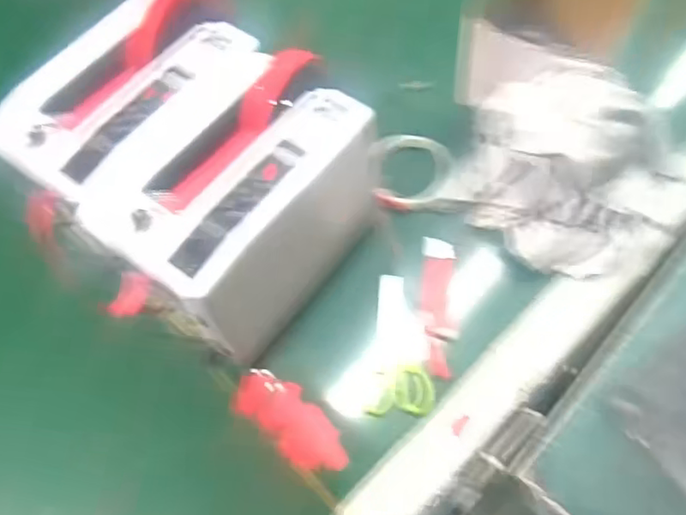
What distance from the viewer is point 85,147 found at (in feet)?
1.70

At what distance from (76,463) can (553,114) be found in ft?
4.41

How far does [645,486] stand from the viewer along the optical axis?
0.49 m

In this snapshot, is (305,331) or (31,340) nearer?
(305,331)

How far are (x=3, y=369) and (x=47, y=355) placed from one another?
9.9 cm

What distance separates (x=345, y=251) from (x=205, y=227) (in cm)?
17.8

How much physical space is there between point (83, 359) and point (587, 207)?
1.28 meters

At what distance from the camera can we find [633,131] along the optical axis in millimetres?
513

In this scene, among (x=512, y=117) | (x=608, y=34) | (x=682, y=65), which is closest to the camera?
(x=512, y=117)

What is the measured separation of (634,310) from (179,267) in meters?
0.41

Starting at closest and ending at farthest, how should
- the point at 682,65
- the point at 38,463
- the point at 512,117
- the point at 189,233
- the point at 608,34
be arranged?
the point at 189,233 < the point at 512,117 < the point at 608,34 < the point at 682,65 < the point at 38,463

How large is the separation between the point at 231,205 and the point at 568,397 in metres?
0.33

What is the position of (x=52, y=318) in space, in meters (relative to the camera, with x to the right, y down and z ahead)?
(-0.677, 0.143, 1.481)

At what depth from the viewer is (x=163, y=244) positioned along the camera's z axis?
464mm

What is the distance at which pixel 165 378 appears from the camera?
149.1cm

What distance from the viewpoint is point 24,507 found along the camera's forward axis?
1.40 m

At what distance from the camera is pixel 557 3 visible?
0.64 metres

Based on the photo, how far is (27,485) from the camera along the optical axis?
1403 millimetres

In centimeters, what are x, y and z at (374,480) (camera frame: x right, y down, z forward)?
(2.6, 18.2, 50.4)

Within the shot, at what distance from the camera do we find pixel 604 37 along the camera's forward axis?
2.122ft

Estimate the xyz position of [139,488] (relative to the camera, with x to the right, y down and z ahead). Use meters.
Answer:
(-0.464, 0.529, 1.438)

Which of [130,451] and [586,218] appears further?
[130,451]

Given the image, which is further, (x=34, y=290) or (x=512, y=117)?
(x=34, y=290)
